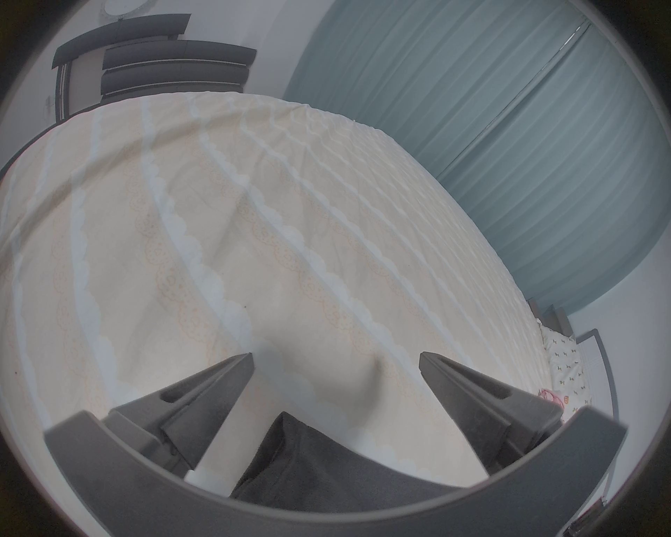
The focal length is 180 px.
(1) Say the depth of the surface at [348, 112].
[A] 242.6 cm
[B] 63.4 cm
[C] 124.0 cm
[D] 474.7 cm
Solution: [C]
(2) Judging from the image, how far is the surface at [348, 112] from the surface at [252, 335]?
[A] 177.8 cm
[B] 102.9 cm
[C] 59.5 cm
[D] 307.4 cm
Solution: [A]
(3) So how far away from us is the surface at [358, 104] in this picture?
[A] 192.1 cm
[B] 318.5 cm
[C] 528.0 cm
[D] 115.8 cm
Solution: [D]
